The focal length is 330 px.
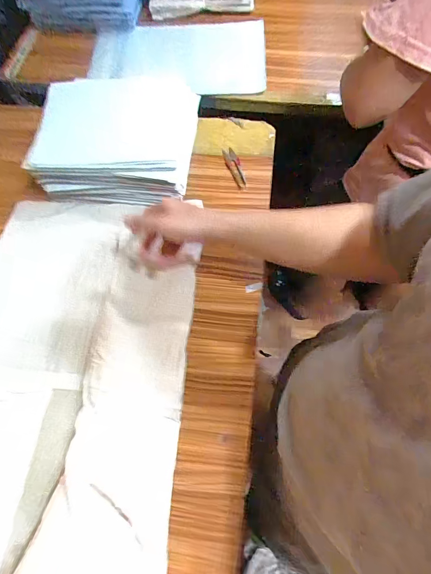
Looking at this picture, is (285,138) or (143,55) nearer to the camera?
(285,138)

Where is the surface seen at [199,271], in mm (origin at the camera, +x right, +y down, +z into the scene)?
(-27, -27, 570)

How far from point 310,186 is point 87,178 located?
54.7 centimetres

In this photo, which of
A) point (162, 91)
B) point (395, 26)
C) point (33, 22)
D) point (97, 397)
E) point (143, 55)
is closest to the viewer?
point (395, 26)

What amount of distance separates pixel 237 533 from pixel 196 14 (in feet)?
3.430

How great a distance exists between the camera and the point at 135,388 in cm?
48.1

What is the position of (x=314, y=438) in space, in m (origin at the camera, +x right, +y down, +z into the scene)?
(0.101, 0.154, 0.334)

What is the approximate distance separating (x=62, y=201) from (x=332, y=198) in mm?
636

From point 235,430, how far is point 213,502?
9.6cm

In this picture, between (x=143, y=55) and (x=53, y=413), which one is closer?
(x=53, y=413)

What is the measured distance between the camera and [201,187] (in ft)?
2.105

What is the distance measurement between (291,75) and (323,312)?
0.883 m

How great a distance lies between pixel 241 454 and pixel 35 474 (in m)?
0.295

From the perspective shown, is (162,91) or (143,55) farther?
(143,55)

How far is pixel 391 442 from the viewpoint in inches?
8.63

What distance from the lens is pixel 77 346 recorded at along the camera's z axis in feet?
1.758

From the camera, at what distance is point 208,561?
0.423 metres

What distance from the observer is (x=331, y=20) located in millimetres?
808

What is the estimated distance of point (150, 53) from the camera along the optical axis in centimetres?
87.4

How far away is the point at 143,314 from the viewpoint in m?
0.542

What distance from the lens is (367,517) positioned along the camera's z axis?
220 mm

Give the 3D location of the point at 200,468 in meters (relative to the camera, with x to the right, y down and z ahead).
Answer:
(-0.021, 0.256, 0.464)

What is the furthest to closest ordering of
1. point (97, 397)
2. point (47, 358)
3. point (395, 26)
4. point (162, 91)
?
1. point (162, 91)
2. point (47, 358)
3. point (97, 397)
4. point (395, 26)
